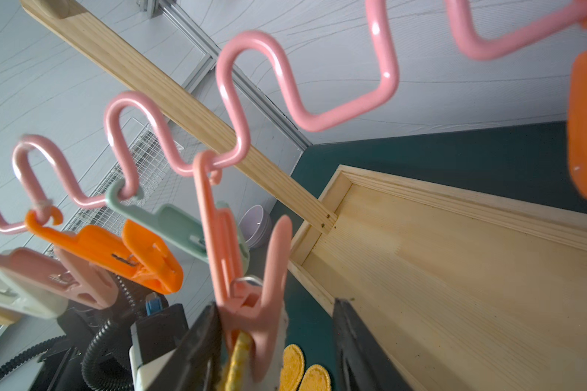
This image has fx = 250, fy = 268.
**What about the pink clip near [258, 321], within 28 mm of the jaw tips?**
yes

